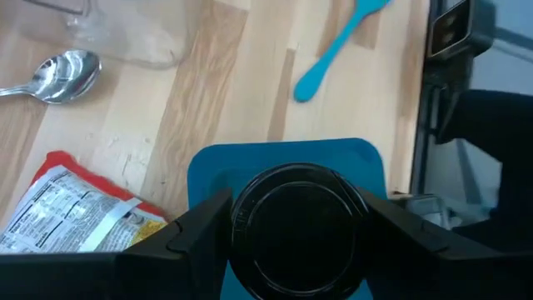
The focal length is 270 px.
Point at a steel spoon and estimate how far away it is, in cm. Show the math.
Location: (65, 76)
Edges: (41, 64), (66, 103)
Size in the image = √((66 - 41)² + (103 - 64)²) = 46 px
Physical size ≈ 3.5 cm
Distance from the camera = focal length · physical size / size in the image = 270 · 3.5 / 46 = 20.5 cm
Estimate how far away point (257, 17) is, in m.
0.260
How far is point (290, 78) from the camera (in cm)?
25.6
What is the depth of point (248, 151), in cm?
17.6
